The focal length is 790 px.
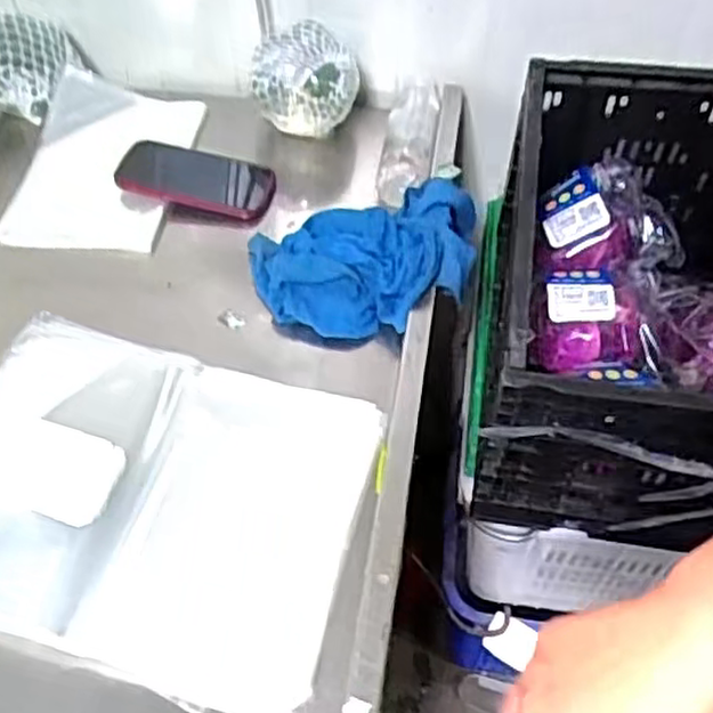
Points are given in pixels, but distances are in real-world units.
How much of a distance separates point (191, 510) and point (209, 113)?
1.601ft

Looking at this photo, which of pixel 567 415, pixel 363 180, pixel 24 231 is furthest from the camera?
pixel 363 180

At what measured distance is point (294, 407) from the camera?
0.68 meters

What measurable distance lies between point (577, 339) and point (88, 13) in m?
0.66

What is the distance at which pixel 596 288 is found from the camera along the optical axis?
0.79 m

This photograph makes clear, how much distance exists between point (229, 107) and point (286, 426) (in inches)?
17.39

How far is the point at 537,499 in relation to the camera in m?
0.73

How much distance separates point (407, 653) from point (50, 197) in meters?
0.89

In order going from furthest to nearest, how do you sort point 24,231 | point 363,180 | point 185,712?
point 363,180, point 24,231, point 185,712

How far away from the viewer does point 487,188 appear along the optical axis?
1.07 meters

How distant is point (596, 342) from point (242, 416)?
0.35 metres

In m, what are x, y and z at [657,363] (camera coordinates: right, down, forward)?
(0.284, 0.008, 0.775)

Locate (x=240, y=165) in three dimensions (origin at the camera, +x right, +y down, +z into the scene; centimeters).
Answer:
(-12.9, -20.8, 88.9)

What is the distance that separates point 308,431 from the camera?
0.67 m

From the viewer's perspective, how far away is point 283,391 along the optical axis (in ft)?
2.25

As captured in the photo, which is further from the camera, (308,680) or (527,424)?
(527,424)

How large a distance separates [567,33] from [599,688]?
0.81 m

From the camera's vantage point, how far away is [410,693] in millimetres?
1261

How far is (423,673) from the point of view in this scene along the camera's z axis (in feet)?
4.18

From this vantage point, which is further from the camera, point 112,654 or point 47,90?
point 47,90

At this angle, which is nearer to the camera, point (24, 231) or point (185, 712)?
point (185, 712)

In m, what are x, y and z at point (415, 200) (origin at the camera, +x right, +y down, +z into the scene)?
(0.059, -0.156, 0.828)

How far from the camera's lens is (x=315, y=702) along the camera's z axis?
0.53 m
